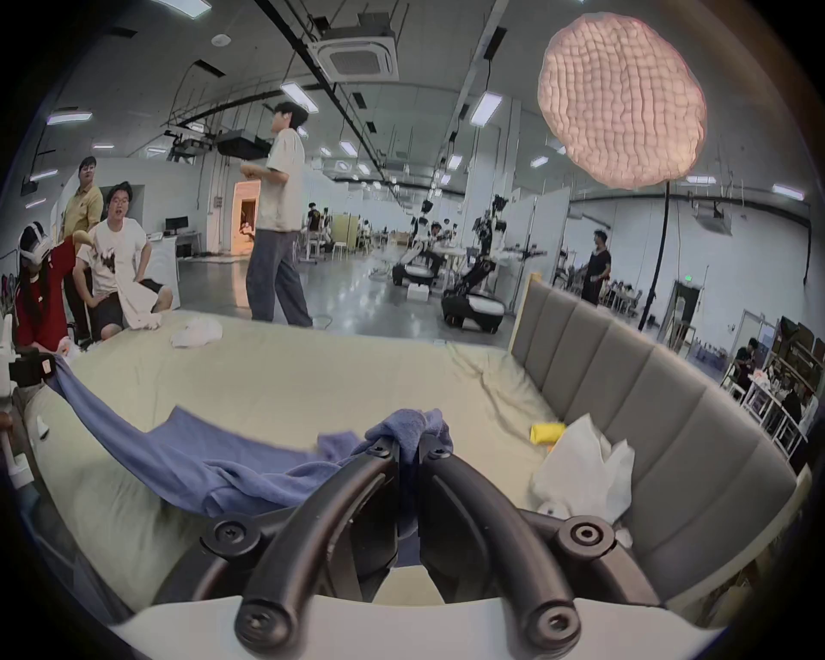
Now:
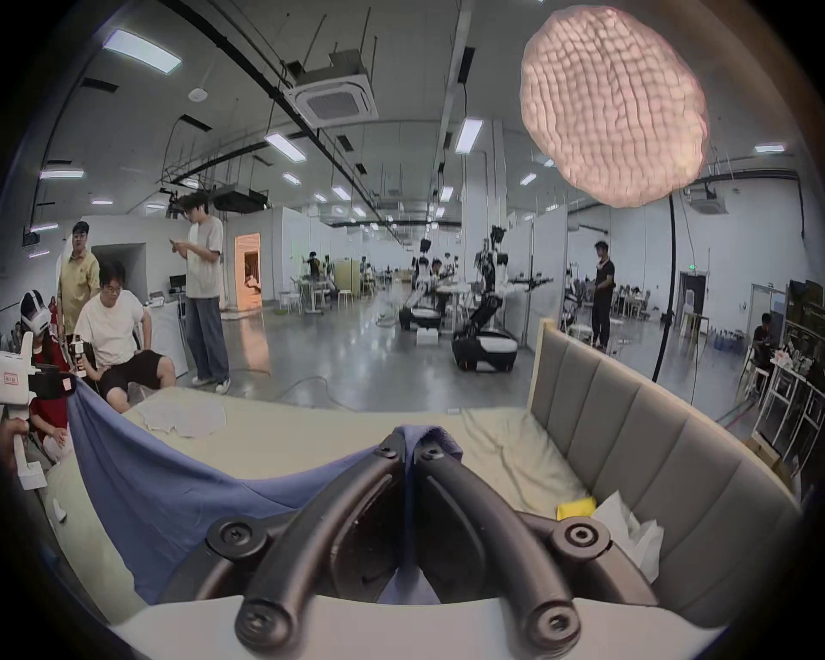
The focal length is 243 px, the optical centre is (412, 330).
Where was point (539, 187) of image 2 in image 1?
[548, 172]
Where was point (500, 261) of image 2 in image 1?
[499, 227]
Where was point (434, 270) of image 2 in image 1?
[432, 232]
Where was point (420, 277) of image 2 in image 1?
[418, 236]
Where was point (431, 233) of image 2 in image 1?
[433, 198]
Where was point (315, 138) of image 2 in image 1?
[331, 92]
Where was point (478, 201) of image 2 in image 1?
[485, 174]
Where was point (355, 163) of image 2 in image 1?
[367, 121]
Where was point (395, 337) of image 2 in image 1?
[386, 291]
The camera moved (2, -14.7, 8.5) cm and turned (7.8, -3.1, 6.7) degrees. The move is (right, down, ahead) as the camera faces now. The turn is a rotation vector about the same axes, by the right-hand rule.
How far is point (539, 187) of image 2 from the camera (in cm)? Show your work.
Match in image 1: (548, 172)
Lens distortion: too large to triangulate
Depth by eye: about 544.5 cm
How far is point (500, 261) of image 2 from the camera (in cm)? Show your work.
Match in image 1: (499, 227)
Lens distortion: too large to triangulate
Depth by eye: about 215.5 cm
